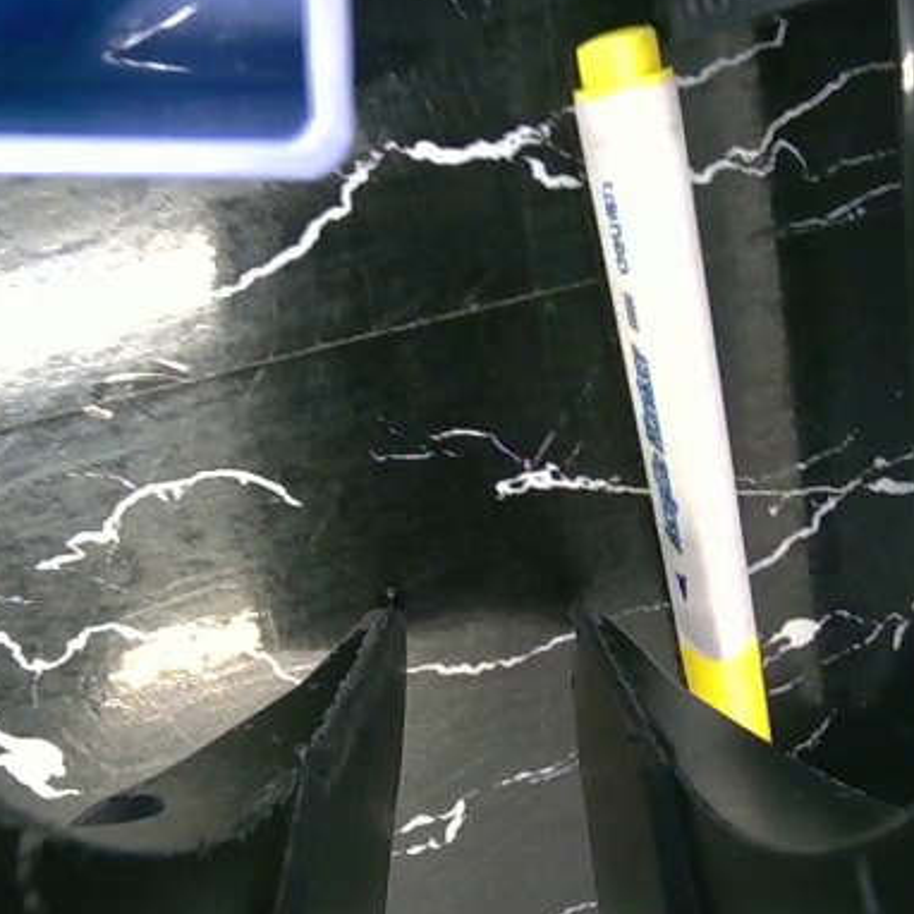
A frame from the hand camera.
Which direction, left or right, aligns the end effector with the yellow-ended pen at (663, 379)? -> right
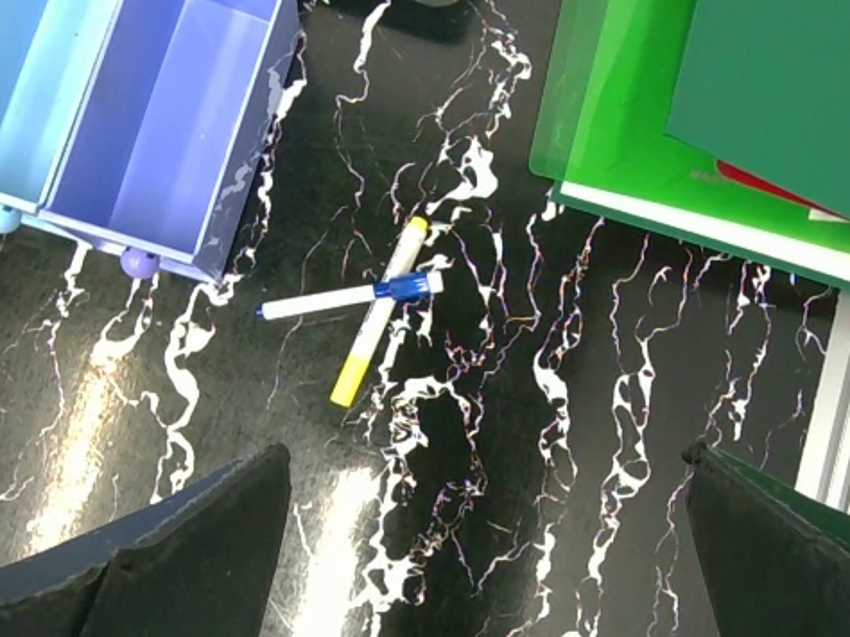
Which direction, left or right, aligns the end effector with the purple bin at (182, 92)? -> left
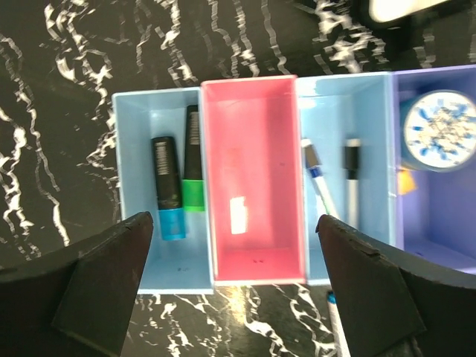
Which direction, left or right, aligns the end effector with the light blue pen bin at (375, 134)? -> right
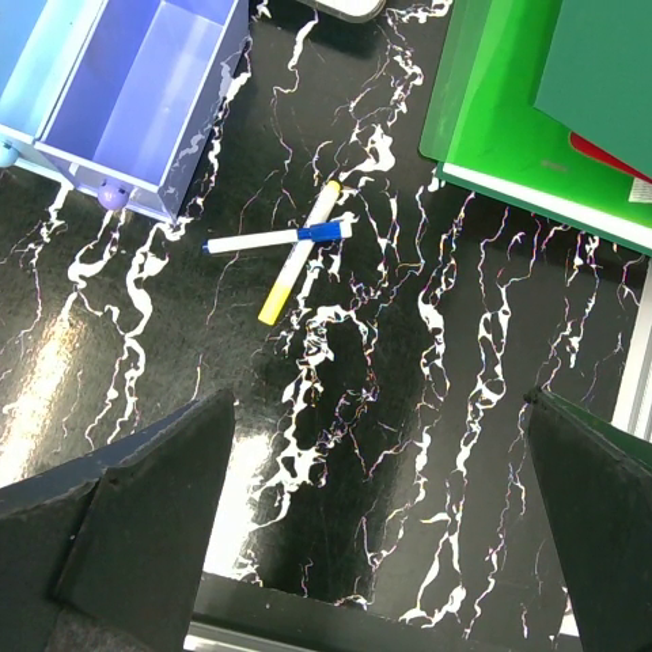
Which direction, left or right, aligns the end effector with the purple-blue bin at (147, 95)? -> left
